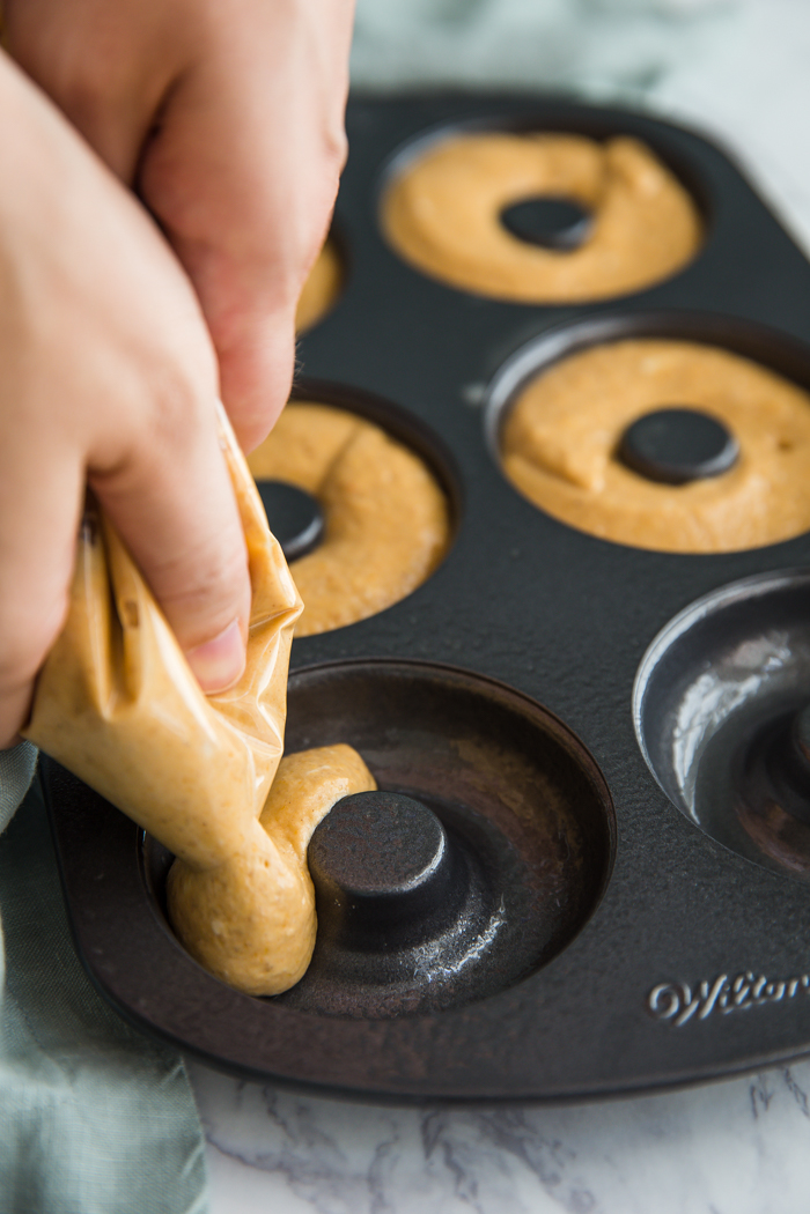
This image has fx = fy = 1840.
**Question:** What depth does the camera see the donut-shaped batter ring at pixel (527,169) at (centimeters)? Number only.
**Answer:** 45.0

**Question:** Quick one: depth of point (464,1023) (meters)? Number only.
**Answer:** 0.237

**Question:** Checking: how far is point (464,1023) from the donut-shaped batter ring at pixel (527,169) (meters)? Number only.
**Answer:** 0.268

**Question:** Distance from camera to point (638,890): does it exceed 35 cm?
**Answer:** no

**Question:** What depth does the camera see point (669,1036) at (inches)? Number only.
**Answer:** 9.2

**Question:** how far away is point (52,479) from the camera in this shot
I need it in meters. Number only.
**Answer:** 0.203

